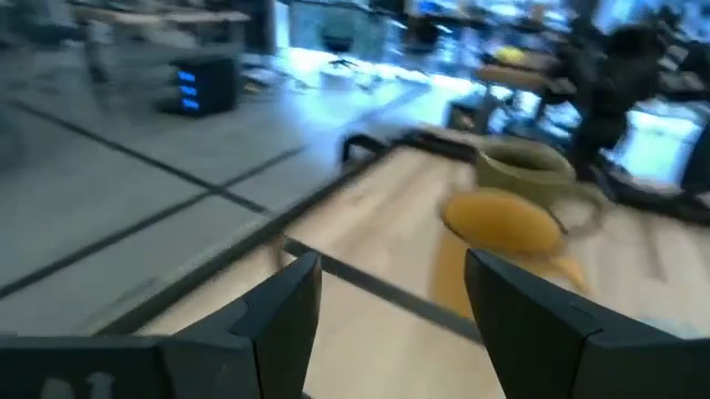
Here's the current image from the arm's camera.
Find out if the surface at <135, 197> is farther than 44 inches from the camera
Yes.
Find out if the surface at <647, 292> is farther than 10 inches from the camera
Yes.
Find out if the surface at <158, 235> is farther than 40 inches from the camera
Yes.
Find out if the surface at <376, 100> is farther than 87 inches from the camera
Yes.
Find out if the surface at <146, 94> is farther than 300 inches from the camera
No.
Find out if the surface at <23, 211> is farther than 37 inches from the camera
Yes.
